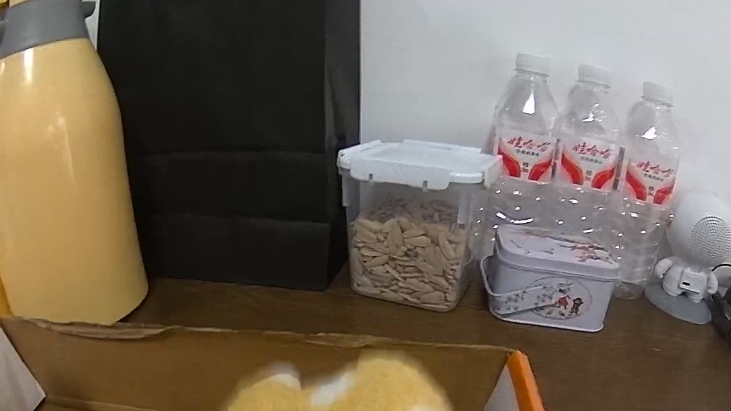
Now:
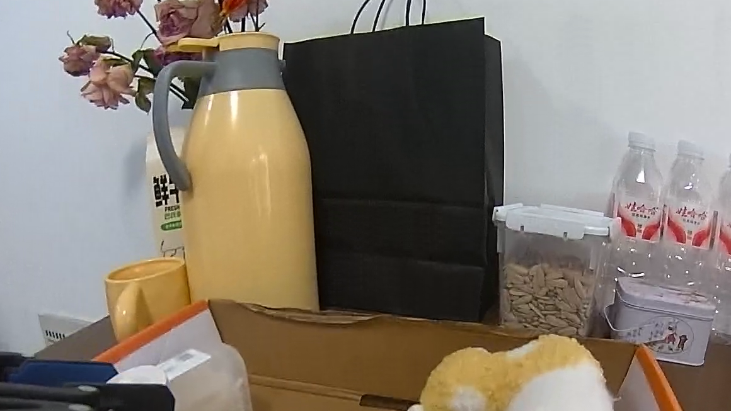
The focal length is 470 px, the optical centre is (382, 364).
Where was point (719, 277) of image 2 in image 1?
[624, 224]
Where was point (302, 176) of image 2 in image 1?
[107, 138]
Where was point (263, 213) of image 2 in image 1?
[61, 192]
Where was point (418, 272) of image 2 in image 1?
[254, 233]
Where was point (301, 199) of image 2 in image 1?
[107, 165]
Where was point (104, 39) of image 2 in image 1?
out of view
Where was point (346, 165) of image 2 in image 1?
[168, 113]
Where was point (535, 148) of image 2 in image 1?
[399, 74]
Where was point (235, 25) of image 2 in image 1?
out of view
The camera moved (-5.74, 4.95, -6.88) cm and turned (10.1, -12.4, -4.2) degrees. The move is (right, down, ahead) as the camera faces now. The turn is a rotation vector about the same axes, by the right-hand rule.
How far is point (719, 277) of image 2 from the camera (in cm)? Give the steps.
Match in image 1: (624, 224)
Lens distortion: too large to triangulate
Depth by eye: about 41.8 cm
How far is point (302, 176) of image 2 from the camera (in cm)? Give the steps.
Match in image 1: (107, 138)
Lens distortion: too large to triangulate
Depth by eye: about 42.9 cm
